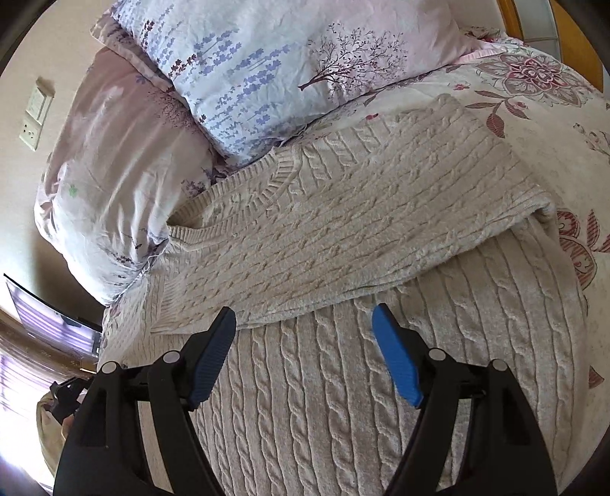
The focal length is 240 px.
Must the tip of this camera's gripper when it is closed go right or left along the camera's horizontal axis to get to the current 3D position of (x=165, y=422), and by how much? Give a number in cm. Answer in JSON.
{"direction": "left", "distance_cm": 3.9}

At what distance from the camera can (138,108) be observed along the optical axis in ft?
0.744

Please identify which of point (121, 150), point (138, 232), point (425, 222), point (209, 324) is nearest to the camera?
point (425, 222)

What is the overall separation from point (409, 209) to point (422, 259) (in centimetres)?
3.9

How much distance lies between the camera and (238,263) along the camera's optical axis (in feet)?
0.736

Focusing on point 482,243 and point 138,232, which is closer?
point 482,243

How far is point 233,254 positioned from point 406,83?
0.300 m

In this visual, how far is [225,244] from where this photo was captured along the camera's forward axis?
0.251 metres

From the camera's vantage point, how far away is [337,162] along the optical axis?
0.213 m

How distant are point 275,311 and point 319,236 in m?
0.066

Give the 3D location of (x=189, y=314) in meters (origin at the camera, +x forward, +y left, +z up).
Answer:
(0.231, 0.127, -0.073)

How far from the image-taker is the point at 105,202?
265mm

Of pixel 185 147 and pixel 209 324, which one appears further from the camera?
pixel 185 147

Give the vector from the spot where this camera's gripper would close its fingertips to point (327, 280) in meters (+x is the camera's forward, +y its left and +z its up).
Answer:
(0.030, -0.014, 0.015)

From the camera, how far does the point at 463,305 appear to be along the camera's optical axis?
0.336ft

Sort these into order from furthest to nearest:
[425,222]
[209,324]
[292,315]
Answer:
[209,324] > [292,315] > [425,222]

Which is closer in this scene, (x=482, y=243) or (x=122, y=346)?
(x=482, y=243)

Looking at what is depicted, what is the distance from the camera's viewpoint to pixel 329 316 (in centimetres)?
14.6

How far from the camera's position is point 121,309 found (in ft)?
1.381

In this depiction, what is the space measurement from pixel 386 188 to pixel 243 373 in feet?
0.588

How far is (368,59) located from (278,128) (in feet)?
0.471

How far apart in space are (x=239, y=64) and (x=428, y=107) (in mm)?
208

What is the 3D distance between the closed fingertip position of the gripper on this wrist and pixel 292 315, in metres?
0.036

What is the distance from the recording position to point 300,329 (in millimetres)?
153

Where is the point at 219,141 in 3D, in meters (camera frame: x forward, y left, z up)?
(0.286, 0.116, 0.146)

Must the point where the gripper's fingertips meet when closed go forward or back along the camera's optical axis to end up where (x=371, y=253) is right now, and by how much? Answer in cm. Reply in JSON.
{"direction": "forward", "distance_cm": 2.1}

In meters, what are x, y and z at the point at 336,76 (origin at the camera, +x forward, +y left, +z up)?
(0.222, -0.038, 0.203)
